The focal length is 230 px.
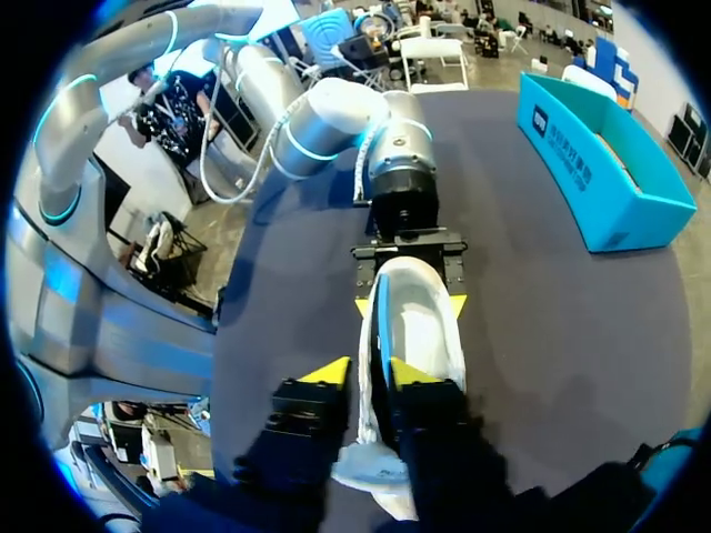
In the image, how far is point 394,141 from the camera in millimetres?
267

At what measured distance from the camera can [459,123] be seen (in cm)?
43.1

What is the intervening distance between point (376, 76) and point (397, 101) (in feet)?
8.636

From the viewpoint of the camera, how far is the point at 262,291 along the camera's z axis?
367mm

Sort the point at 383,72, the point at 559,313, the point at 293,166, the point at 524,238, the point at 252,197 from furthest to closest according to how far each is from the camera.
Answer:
the point at 383,72 > the point at 252,197 > the point at 293,166 > the point at 524,238 > the point at 559,313

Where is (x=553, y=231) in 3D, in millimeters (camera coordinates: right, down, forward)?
(279, -64, 274)

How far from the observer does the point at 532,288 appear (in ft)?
0.834

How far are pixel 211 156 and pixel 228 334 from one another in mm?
1451

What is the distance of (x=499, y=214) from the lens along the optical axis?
0.311 metres

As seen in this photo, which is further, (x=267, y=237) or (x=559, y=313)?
(x=267, y=237)

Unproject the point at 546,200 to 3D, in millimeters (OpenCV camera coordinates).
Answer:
(293, -122, 297)

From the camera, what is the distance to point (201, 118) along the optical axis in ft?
3.011

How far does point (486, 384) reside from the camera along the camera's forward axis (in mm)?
226

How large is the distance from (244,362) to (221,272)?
1.575 m

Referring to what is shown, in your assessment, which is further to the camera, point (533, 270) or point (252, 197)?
point (252, 197)

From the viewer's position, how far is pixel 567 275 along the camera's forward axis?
0.798 ft

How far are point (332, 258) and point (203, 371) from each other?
59.0cm

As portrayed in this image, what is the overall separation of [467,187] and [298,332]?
0.351 m

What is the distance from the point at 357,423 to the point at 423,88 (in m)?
1.767

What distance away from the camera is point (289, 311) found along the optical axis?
33.6 cm

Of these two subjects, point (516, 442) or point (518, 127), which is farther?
point (518, 127)

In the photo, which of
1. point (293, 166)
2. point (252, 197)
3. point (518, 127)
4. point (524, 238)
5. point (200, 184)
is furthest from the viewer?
point (200, 184)

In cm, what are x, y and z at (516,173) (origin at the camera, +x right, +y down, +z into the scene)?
(26.0, -17.9, 33.4)
